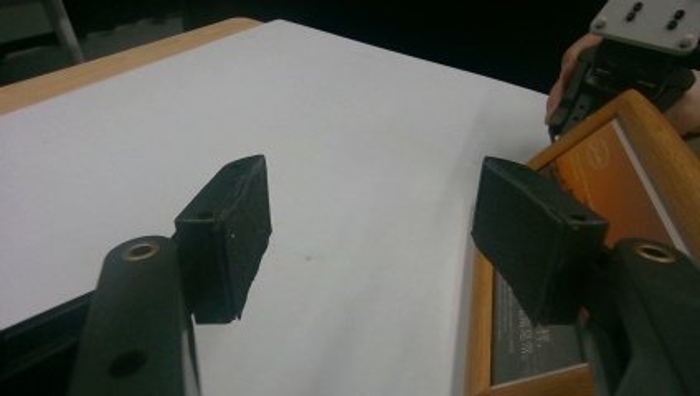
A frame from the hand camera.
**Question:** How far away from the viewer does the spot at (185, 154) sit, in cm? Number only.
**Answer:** 30

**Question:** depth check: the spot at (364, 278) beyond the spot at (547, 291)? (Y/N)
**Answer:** Y

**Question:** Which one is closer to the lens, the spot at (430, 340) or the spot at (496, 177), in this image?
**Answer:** spot at (496, 177)

